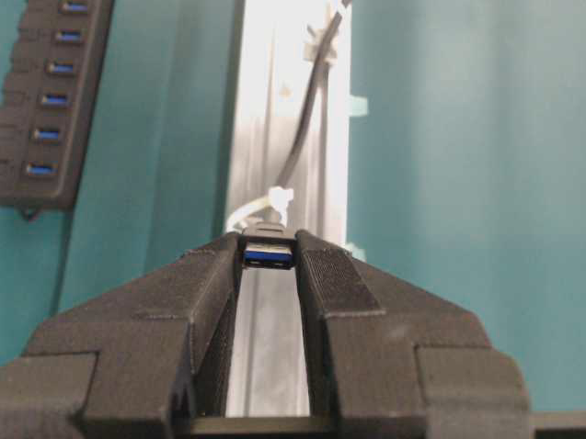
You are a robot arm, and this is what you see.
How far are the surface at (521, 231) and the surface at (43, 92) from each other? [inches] Approx. 11 in.
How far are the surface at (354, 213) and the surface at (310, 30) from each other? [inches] Approx. 4 in.
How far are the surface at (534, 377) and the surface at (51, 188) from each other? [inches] Approx. 10 in.
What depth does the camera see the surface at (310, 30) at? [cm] Approx. 32 cm.
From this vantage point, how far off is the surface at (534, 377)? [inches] Approx. 11 in.
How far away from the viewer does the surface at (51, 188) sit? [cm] Approx. 30 cm.
